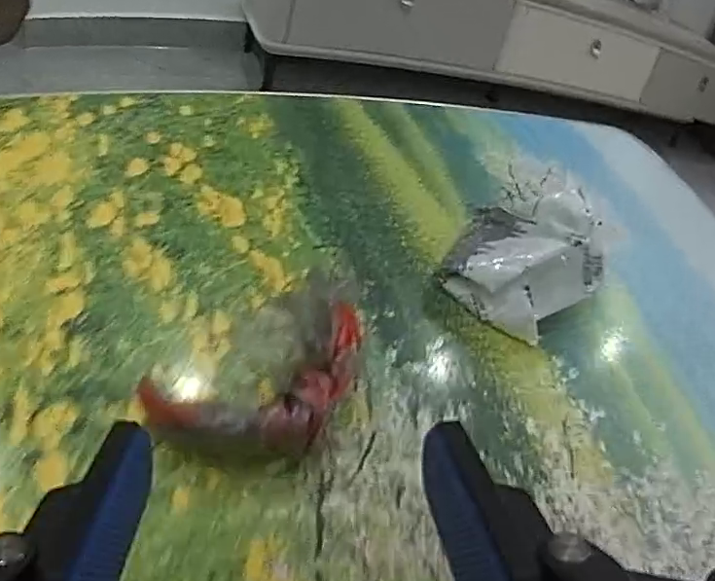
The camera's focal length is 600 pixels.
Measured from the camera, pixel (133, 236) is 26 cm away.
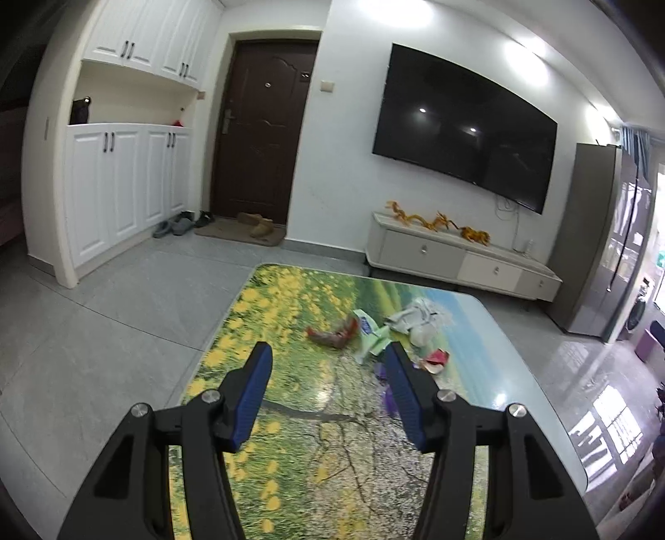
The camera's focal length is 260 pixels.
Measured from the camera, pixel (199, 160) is 200 cm away.
